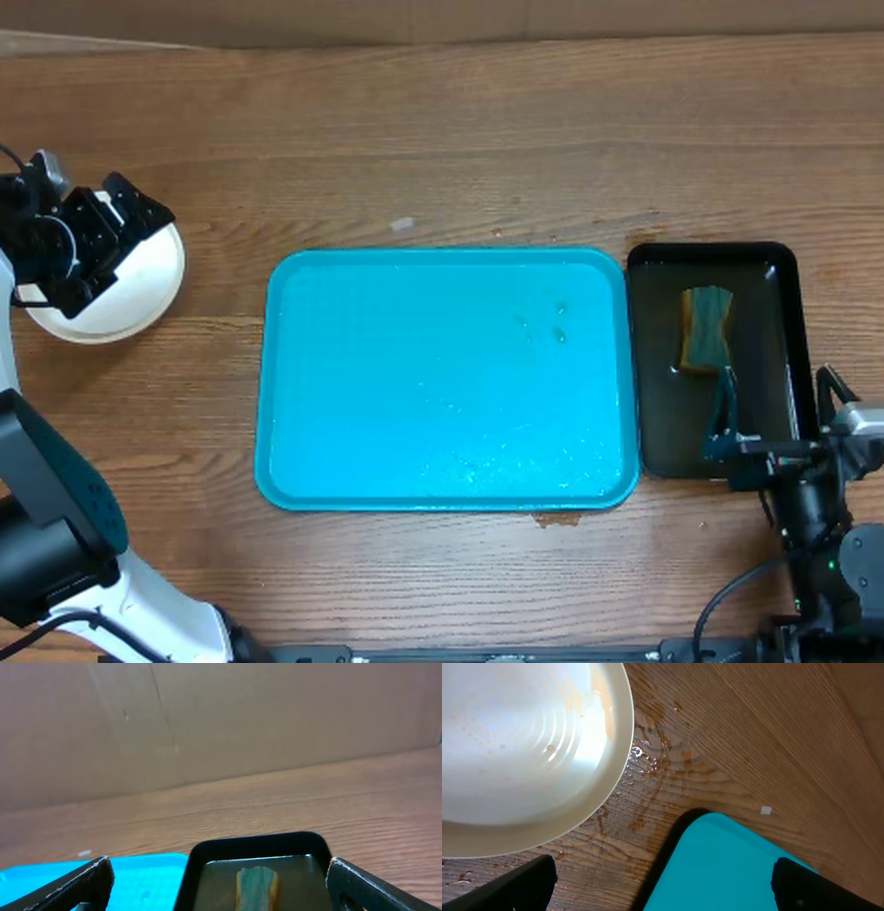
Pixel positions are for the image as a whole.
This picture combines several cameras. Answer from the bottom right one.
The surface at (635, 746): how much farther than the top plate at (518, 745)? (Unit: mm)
51
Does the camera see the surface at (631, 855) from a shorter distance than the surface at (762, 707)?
yes
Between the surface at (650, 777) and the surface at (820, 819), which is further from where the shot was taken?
surface at (820, 819)
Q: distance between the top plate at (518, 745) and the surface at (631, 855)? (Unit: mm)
146
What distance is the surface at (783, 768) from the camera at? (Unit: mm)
350
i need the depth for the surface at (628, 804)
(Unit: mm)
224
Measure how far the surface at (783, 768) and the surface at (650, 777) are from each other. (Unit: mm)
235
